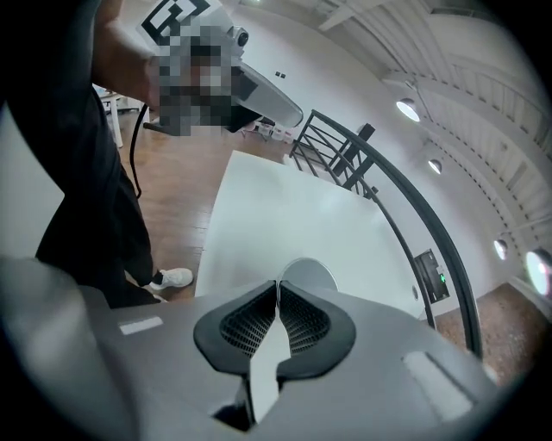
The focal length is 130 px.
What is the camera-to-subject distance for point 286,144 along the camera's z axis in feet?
10.666

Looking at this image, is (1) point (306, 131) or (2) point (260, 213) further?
(1) point (306, 131)

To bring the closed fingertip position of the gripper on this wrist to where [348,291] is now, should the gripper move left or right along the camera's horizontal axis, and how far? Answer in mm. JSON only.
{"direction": "right", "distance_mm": 163}

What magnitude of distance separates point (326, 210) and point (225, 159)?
79.49 inches

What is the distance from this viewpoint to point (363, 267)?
304mm

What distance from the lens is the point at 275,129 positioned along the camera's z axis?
282.4 cm

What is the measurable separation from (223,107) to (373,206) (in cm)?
77.9

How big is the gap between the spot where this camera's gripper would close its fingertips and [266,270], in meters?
0.113

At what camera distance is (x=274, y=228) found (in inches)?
10.72

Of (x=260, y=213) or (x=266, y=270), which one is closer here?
(x=266, y=270)

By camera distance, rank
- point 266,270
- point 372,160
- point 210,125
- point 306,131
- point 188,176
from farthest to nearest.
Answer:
point 306,131, point 188,176, point 372,160, point 266,270, point 210,125

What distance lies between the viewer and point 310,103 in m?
2.511

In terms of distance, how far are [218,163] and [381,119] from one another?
14.436 feet

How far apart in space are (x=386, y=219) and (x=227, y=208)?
0.845 m

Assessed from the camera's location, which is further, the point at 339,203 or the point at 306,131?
the point at 306,131

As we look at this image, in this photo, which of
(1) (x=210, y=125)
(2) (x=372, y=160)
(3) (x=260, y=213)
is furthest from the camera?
(2) (x=372, y=160)

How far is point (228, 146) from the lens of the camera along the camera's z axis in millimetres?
2196

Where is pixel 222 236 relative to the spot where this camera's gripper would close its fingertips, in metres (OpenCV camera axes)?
(-0.089, -0.019, 0.113)

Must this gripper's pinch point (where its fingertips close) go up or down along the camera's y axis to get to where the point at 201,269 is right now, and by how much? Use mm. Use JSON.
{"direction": "down", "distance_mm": 25}

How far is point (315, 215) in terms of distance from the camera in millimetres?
350

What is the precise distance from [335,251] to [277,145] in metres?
3.292

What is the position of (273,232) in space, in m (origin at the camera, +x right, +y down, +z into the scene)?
(-0.007, 0.032, 0.265)

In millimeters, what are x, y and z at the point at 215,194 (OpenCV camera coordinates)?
(-731, -274, 1442)

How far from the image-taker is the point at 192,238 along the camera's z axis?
106.3 centimetres

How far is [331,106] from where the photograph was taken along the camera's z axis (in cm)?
252.4

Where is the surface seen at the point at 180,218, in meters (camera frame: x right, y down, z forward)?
(-0.953, 0.009, 1.118)

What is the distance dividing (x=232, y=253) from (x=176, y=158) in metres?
2.163
